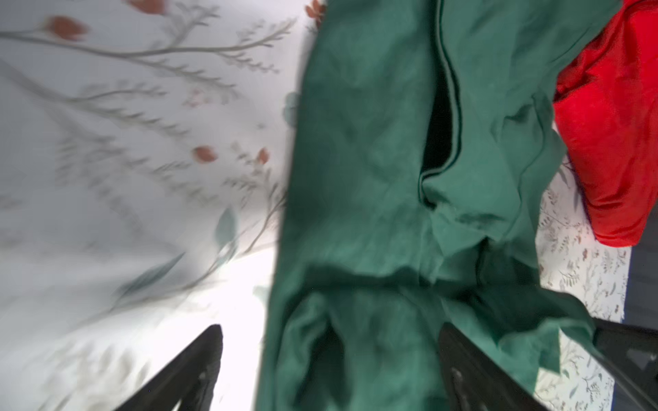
- the spot at x=180, y=219 distance from the spot at x=293, y=136 (inches): 2.8
- the spot at x=410, y=48 distance from the spot at x=443, y=212 (inches): 4.1
- the spot at x=149, y=274 distance from the spot at x=520, y=326 (inches): 9.0
- sensor-to-spot at x=293, y=136 distance (inches): 5.2
- closer: the spot at x=443, y=212 or the spot at x=149, y=274: spot at x=149, y=274
